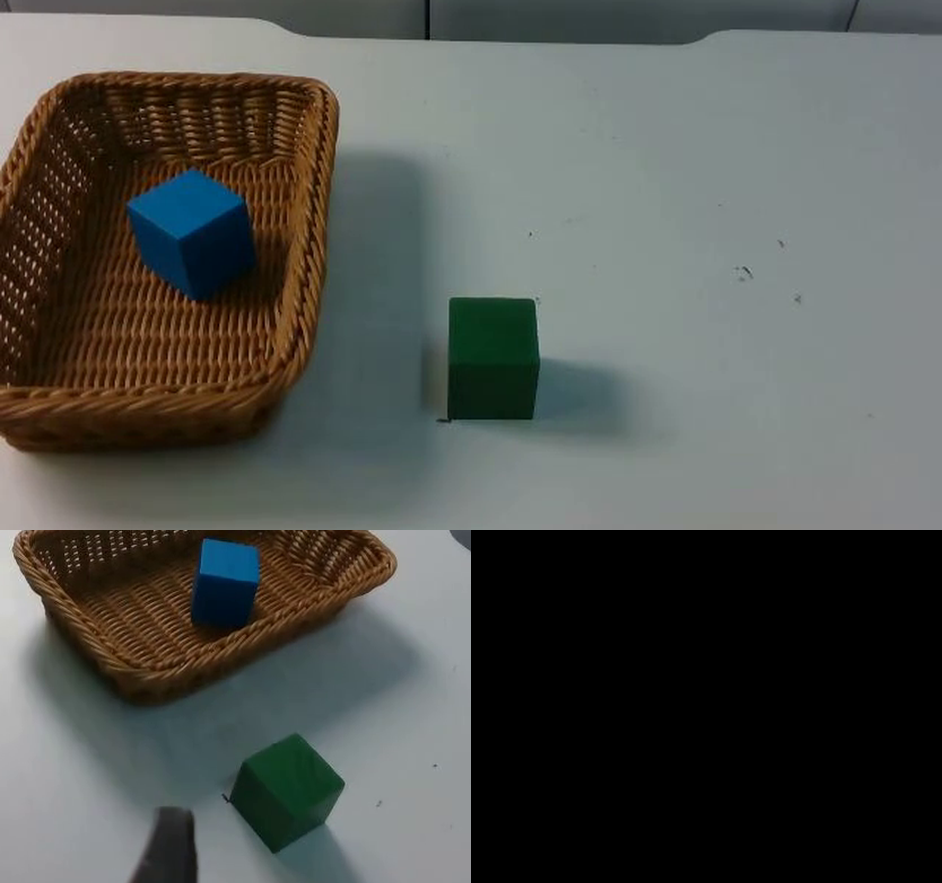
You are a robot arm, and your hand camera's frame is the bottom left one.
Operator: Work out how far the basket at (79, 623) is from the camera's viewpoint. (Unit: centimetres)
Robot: 50.1
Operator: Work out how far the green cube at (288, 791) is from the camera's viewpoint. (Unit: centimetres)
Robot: 44.6
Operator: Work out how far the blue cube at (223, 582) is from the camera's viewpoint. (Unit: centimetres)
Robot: 56.6
